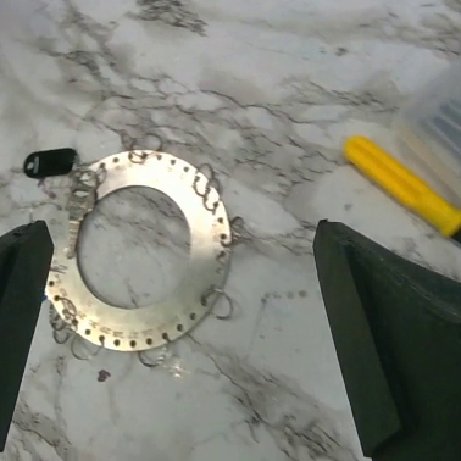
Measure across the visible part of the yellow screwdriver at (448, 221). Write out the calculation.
True size ≈ 1.7 cm
Edges: (441, 232), (458, 209)
Size in the image = sqrt((458 - 441)^2 + (232 - 209)^2) = 29 px
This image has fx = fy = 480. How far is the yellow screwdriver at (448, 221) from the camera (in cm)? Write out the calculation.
Distance from the camera = focal length * true size / size in the image = 480 * 1.7 / 29 = 28.1 cm
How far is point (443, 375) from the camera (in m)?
0.071
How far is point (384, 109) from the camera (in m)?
0.316
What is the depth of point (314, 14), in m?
0.348
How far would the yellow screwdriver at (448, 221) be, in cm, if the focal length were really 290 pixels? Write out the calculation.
Distance from the camera = focal length * true size / size in the image = 290 * 1.7 / 29 = 17.0 cm
